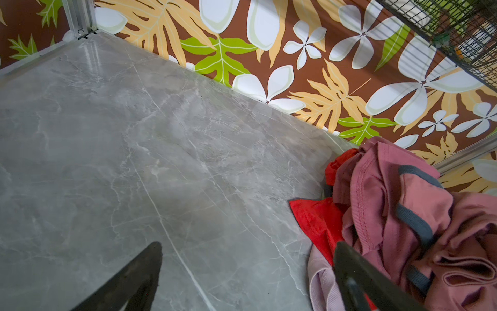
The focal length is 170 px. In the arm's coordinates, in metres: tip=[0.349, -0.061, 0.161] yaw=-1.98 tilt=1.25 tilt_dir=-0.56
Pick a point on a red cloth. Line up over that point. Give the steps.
Red cloth: pixel (330, 172)
Where the gripper would land: (191, 292)
Error right in the picture ≈ 0.251 m
Error up in the picture ≈ 0.205 m
Picture right, in the arm's axes = (cos(yaw), sin(yaw)) = (cos(-1.98), sin(-1.98)) = (-0.398, -0.917)
Picture up, in the arm's axes = (-sin(yaw), cos(yaw)) = (0.917, -0.398)
Move = error right * picture right + error up * picture up = 0.251 * (-0.398, -0.917) + 0.205 * (0.917, -0.398) = (0.088, -0.312) m
Goal = tip + move = (0.349, -0.061) + (0.088, -0.312) = (0.437, -0.373) m
Length of the move = sqrt(0.088^2 + (-0.312)^2) = 0.324 m
Already lined up (within 0.02 m)? 0.324 >= 0.02, so no
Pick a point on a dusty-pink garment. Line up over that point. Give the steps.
Dusty-pink garment: pixel (325, 295)
Where the gripper would land: (191, 292)
Error right in the picture ≈ 0.184 m
Error up in the picture ≈ 0.003 m
Picture right, in the arm's axes = (cos(yaw), sin(yaw)) = (cos(-1.98), sin(-1.98)) = (-0.398, -0.917)
Picture up, in the arm's axes = (-sin(yaw), cos(yaw)) = (0.917, -0.398)
Move = error right * picture right + error up * picture up = 0.184 * (-0.398, -0.917) + 0.003 * (0.917, -0.398) = (-0.070, -0.170) m
Goal = tip + move = (0.349, -0.061) + (-0.070, -0.170) = (0.279, -0.231) m
Length of the move = sqrt((-0.070)^2 + (-0.170)^2) = 0.184 m
Already lined up (within 0.02 m)? 0.184 >= 0.02, so no
